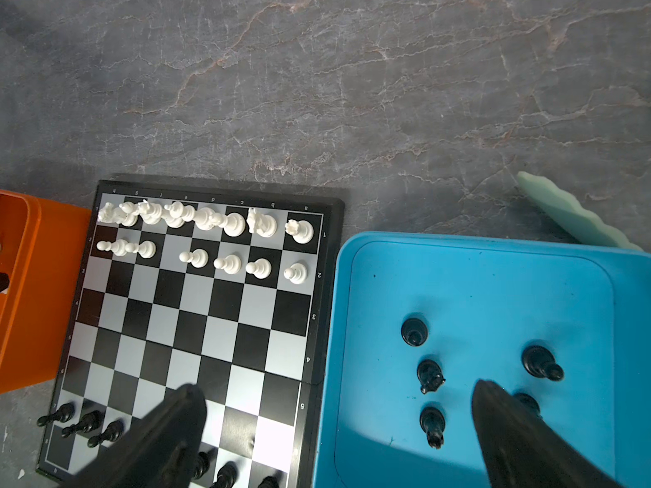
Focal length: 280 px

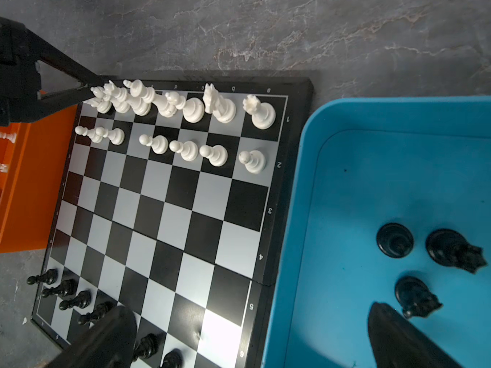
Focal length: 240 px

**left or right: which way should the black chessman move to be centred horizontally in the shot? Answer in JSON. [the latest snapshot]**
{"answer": "right"}

